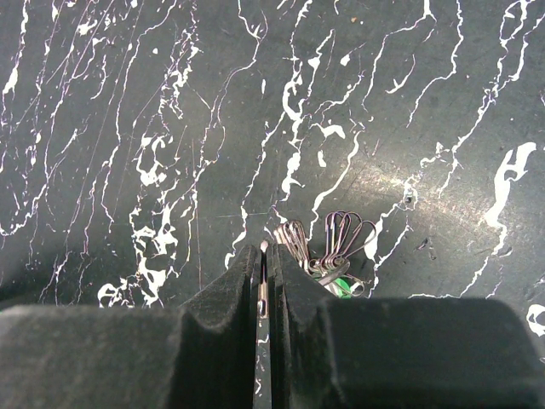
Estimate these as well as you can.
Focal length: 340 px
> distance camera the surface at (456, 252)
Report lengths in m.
0.202 m
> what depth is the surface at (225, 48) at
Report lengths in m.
0.252 m
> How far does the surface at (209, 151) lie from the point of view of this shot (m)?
0.256 m
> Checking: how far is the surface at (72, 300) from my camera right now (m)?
0.300 m
